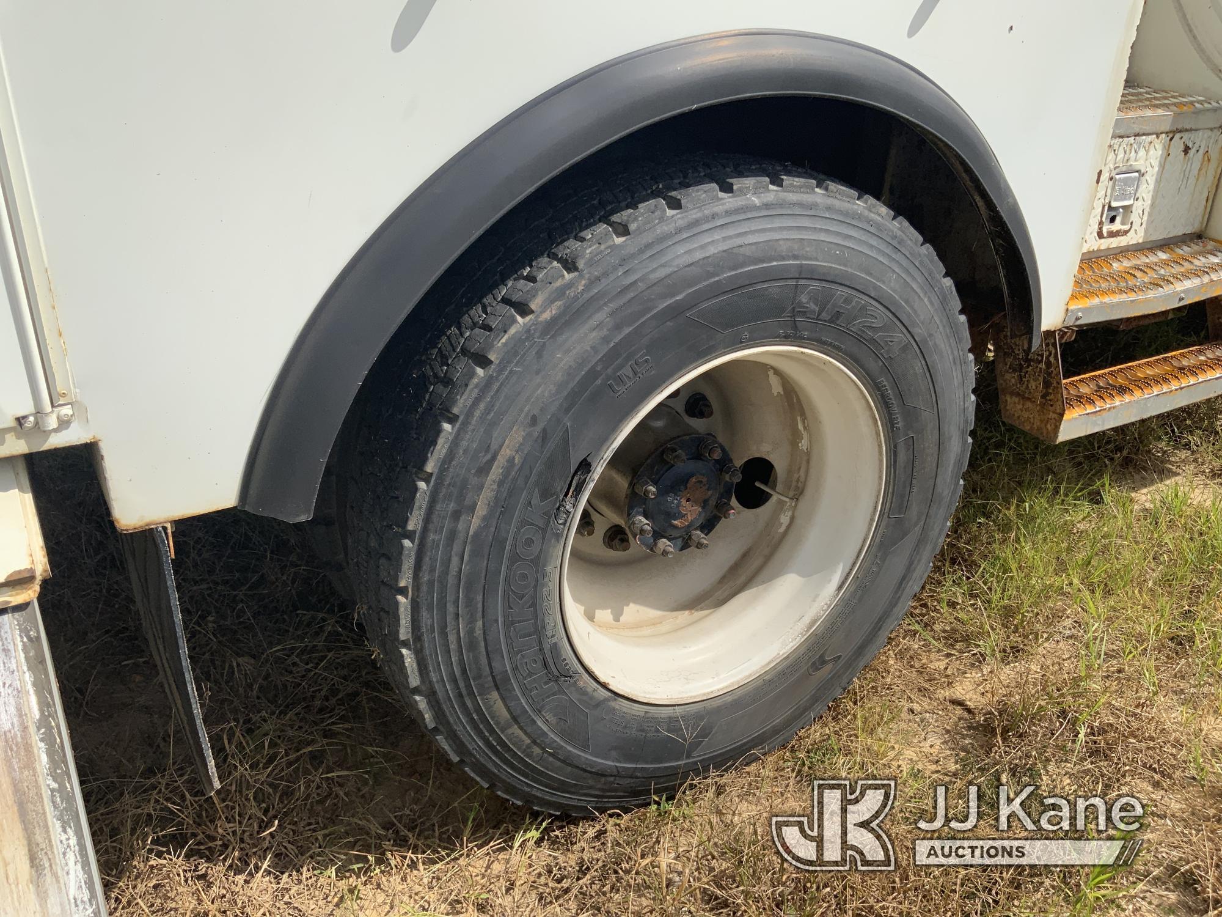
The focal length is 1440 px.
distance camera the black fender flare -> Around 1.95 meters.
